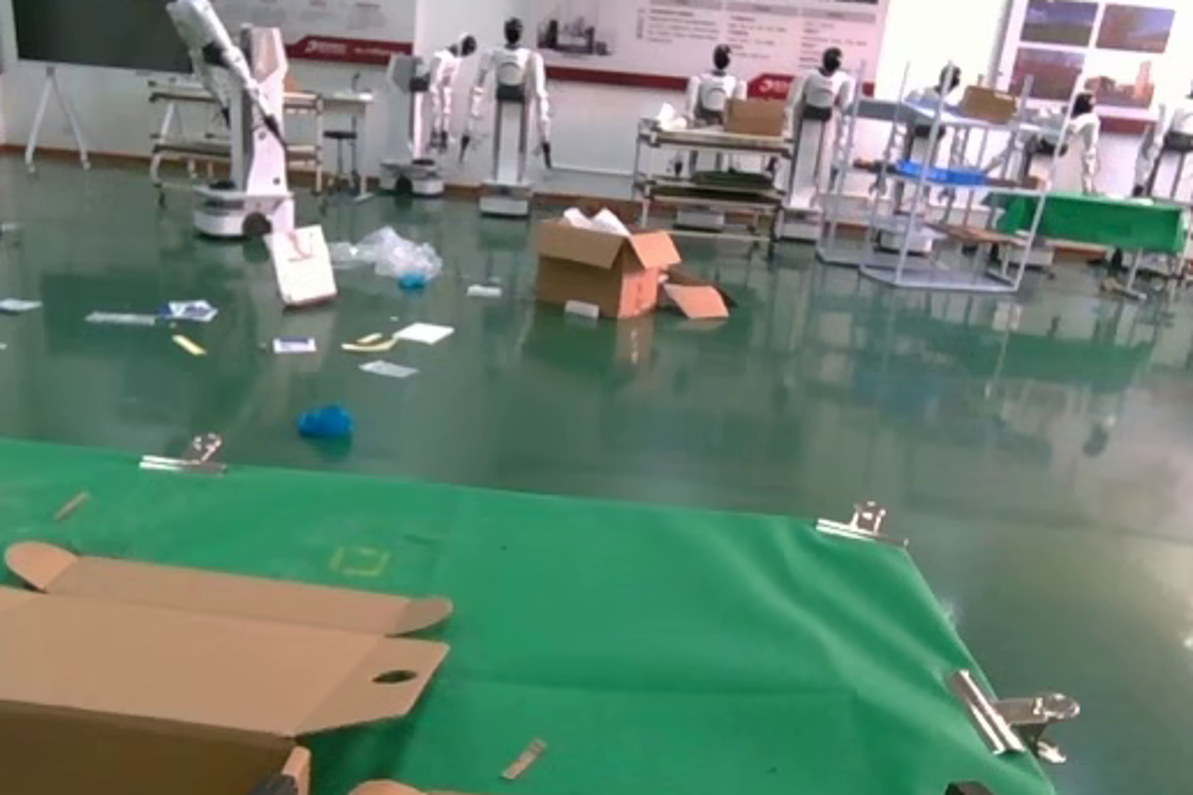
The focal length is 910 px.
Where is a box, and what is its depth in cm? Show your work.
Location: (599, 269)
Edge pixels: (538, 263), (660, 277)
Apparent size = sqrt((660 - 538)^2 + (277 - 263)^2) = 123 px
True size: about 61.9 cm
Distance from the camera = focal length * true size / apparent size = 910 * 61.9 / 123 = 458.0 cm
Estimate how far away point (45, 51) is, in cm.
713.0
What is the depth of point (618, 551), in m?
0.729
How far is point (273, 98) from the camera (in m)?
5.364
